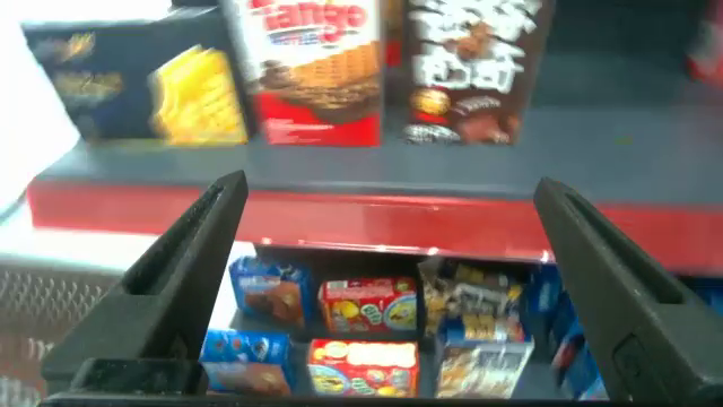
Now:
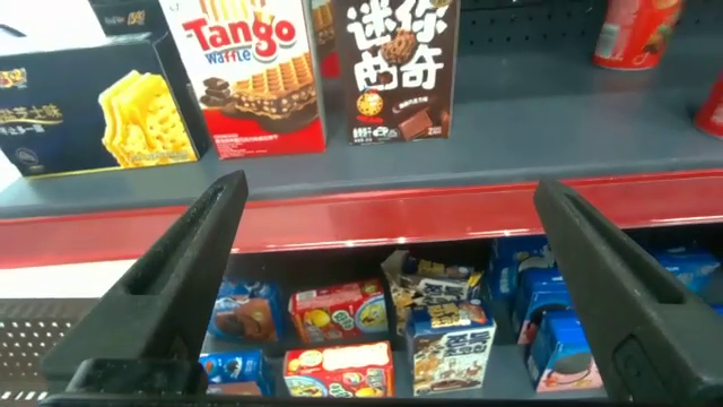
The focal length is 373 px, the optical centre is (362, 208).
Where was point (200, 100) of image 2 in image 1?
[258, 81]
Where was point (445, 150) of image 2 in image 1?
[506, 160]
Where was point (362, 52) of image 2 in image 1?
[435, 46]
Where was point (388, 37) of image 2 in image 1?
[466, 32]
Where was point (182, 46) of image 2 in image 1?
[246, 24]
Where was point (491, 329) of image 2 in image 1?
[528, 349]
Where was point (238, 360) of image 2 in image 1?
[265, 341]
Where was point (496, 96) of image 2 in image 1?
[571, 104]
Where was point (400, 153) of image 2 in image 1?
[458, 157]
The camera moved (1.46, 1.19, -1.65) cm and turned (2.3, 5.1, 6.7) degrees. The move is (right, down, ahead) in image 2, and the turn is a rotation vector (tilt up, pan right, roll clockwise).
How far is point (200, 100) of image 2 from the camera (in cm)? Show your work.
Match in image 1: (258, 81)
Lens distortion: small
Without the rotation = (258, 81) rotated by (-2.3, -5.1, -6.7) degrees = (209, 109)
Shift in x = 209 - 200 = 9 px, too small to triangulate
Estimated depth ≈ 29.2 cm
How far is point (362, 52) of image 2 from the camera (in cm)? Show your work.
Match in image 1: (435, 46)
Lens distortion: small
Without the rotation = (435, 46) rotated by (-2.3, -5.1, -6.7) degrees = (382, 60)
Shift in x = 382 - 362 = 20 px
Pixels from centre = 382 - 362 = 20 px
Depth = (focal length * move right - pixels from centre * move ahead) / shift = (373 * 1.46 - 20 * (-1.65)) / 20 = (544.58 - (-33)) / 20 = 577.58 / 20 = 28.9 cm
